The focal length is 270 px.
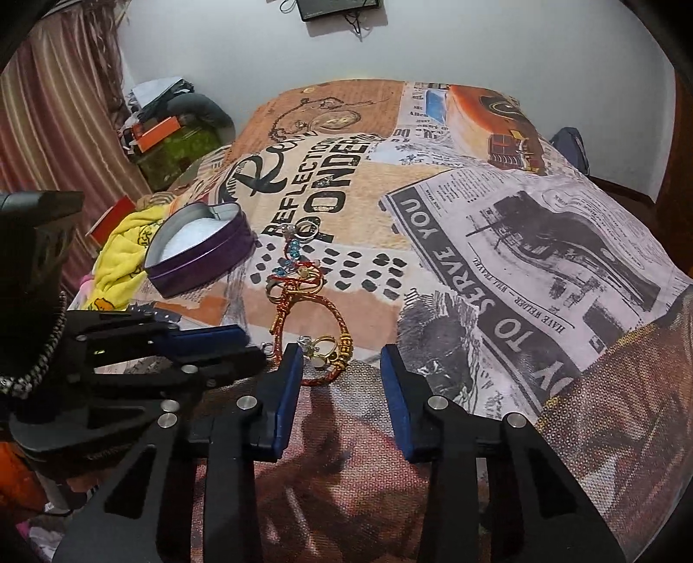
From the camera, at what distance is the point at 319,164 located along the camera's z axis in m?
0.28

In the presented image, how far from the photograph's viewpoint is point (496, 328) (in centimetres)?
13.3

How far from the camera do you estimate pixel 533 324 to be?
116 millimetres

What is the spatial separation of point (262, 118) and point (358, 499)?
772 mm

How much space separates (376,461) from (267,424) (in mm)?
72

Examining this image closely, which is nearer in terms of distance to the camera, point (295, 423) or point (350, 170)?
point (295, 423)

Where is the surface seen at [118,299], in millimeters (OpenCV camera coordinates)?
(-435, 26, 397)

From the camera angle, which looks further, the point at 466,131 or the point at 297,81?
the point at 297,81

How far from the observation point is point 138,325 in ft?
0.42

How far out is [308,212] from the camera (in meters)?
0.24

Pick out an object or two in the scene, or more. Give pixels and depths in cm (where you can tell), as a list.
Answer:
- blanket [121,247]: 44.9 cm
- bracelet [334,321]

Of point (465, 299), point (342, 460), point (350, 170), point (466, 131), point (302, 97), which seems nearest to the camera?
point (342, 460)

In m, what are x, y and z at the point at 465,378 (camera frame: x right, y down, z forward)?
(0.068, 0.049, 0.125)

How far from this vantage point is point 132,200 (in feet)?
4.62

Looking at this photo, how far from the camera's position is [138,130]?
1121mm

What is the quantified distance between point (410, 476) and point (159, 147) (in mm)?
1829

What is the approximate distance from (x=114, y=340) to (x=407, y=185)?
0.26 meters

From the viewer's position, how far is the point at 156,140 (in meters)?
1.14
